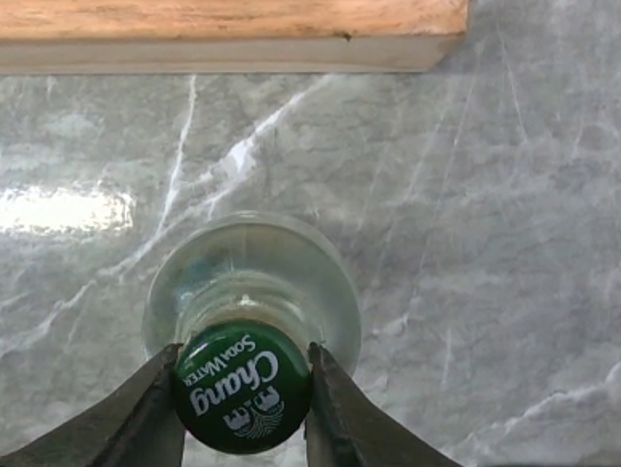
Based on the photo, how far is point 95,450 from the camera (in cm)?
8.2

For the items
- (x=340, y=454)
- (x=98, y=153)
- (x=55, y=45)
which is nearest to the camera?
(x=340, y=454)

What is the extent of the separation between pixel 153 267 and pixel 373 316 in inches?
4.05

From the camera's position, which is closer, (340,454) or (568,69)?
(340,454)

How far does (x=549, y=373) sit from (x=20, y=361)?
0.807 ft

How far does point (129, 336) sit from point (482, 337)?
6.41 inches

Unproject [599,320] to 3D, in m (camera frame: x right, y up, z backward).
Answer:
(0.135, -0.041, -0.301)

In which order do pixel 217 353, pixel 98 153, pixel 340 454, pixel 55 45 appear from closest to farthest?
pixel 340 454 < pixel 217 353 < pixel 55 45 < pixel 98 153

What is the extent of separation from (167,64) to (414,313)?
0.155 m

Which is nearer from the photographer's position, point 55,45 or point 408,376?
point 55,45

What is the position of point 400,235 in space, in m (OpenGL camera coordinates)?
(0.041, -0.001, -0.292)

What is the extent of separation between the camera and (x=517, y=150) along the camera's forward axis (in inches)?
11.71

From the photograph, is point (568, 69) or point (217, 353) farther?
point (568, 69)

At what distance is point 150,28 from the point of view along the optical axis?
0.761 ft

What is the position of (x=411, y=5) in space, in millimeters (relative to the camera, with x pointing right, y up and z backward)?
(36, 82, -238)

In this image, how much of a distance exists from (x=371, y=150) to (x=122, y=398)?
0.206 meters

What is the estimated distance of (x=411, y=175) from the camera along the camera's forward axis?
0.293m

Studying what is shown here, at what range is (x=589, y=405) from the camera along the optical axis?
300 mm

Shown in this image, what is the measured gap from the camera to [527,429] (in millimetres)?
297

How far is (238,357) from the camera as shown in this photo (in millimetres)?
118

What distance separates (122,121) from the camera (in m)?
0.281

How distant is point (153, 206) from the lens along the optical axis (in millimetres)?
282

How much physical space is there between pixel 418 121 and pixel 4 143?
18.6 centimetres
